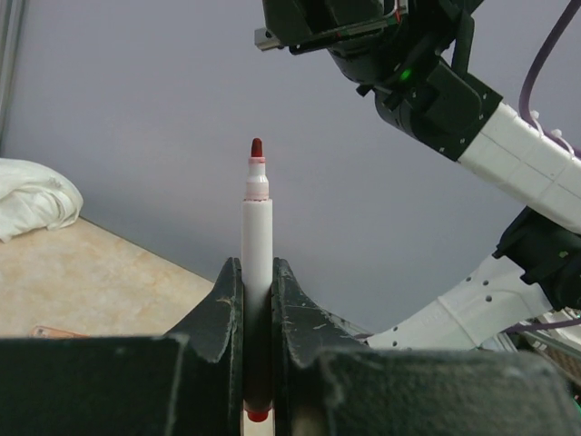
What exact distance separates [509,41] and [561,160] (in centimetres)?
37.9

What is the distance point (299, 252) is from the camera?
78.6 centimetres

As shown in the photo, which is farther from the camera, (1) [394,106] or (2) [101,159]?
(2) [101,159]

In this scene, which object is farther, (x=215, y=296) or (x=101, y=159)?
(x=101, y=159)

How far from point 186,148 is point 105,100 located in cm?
17.8

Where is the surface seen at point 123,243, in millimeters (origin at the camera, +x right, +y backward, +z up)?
(-312, -705, -48)

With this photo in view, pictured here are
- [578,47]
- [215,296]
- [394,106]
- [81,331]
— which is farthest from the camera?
[578,47]

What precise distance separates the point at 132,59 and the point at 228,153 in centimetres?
24.1

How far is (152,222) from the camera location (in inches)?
31.17

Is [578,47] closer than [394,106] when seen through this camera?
No

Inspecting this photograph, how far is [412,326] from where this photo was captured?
470 mm

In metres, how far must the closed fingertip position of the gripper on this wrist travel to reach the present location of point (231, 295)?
0.045

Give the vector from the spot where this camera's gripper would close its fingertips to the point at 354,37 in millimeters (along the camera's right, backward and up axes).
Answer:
(43, -48, 108)

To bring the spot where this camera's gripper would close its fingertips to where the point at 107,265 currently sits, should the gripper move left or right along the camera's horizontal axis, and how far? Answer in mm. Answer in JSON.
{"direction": "left", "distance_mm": 295}

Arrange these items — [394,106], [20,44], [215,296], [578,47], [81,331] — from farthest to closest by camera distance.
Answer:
[20,44] → [578,47] → [81,331] → [394,106] → [215,296]

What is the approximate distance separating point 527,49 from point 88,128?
774 millimetres

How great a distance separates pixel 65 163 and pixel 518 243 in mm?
787

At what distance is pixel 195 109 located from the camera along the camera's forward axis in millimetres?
710

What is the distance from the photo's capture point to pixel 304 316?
91 mm

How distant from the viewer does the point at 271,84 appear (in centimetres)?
68.6

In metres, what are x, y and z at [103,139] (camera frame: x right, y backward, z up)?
(-0.369, -0.742, 0.154)

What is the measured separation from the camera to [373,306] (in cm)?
81.2

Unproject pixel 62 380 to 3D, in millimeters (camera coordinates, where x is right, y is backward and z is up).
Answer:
(-19, -31, -14)

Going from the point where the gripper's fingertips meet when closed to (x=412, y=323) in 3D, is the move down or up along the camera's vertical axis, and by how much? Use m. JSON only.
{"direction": "down", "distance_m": 0.105}

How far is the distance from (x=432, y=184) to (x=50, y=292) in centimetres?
64.5

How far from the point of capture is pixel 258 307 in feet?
0.368

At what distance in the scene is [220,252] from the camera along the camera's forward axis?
0.801 meters
